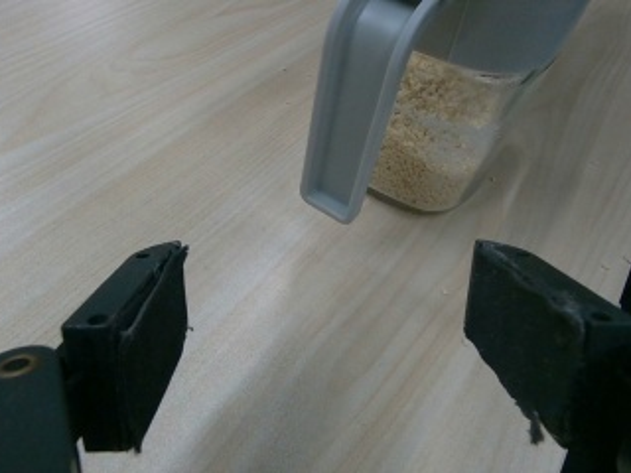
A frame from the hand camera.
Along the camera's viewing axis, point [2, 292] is 14.3 centimeters out.
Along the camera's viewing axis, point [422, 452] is 12.9 centimeters out.
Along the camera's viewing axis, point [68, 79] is 21.6 centimeters out.
